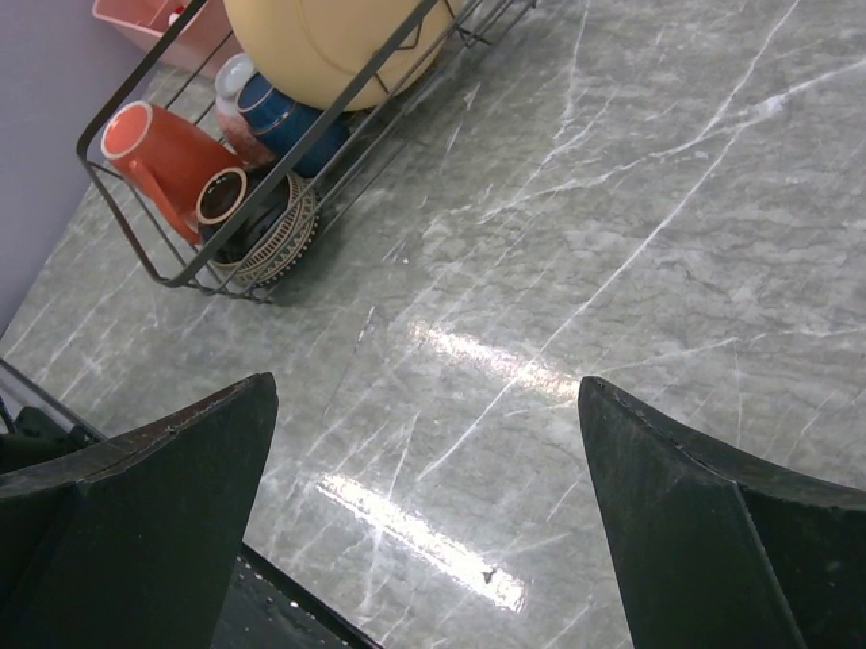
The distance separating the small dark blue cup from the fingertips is 34.8 centimeters.
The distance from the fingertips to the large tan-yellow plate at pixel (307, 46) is 32.6 centimeters.
